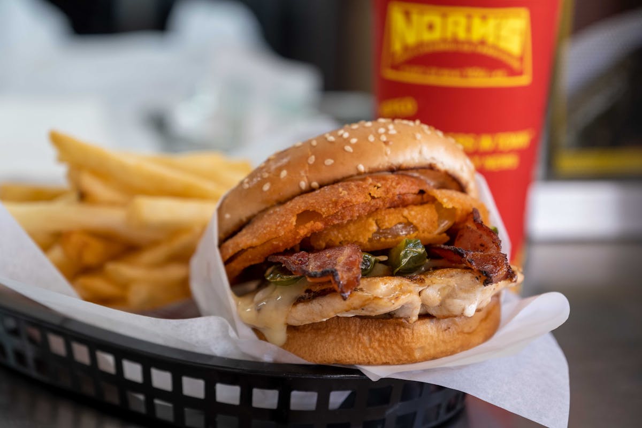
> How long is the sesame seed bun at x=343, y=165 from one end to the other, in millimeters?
Roughly 103 mm.
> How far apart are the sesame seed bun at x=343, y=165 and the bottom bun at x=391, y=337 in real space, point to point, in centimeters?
My estimate is 8 cm.
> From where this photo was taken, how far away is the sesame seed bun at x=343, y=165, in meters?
Somewhere near 0.42 m.
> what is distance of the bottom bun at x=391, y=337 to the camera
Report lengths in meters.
Close to 0.40 m.
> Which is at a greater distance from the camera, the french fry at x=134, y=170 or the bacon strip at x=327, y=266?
It's the french fry.
